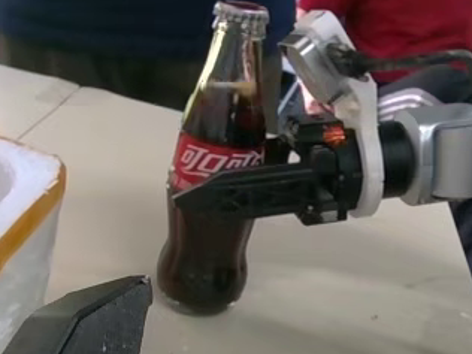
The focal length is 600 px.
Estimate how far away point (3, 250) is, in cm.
23.2
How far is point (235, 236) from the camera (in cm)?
35.5
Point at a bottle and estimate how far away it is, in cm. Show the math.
Pixel: (200, 271)
Edge pixels: (196, 312), (237, 1)
Size in the image = sqrt((237 - 196)^2 + (312 - 1)^2) = 314 px
True size ≈ 18.4 cm
Distance = focal length * true size / size in the image = 600 * 18.4 / 314 = 35.2 cm
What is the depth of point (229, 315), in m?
0.38
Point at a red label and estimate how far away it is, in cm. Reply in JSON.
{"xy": [197, 160], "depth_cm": 33.1}
